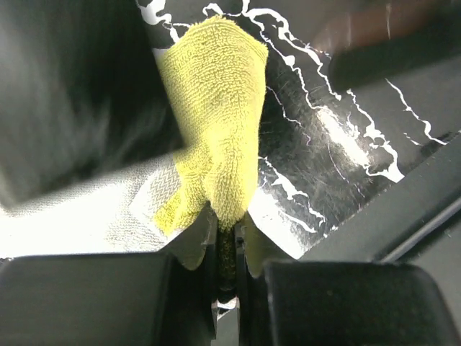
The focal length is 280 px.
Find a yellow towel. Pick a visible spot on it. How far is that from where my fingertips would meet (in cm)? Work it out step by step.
Where the fingertips would meet: at (227, 212), depth ≈ 14.9 cm
Yellow towel: at (212, 71), depth ≈ 13.2 cm
Forward = object depth − fingertip depth = 13.2 − 14.9 = -1.7 cm
Right of the fingertips ≈ -0.7 cm
Down from the fingertips ≈ -6.8 cm
Straight-line distance = √(forward² + right² + down²) = √((-1.7)² + (-0.7)² + (-6.8)²) = 7.0 cm
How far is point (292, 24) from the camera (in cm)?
18.0
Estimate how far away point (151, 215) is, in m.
0.162
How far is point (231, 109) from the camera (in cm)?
12.8
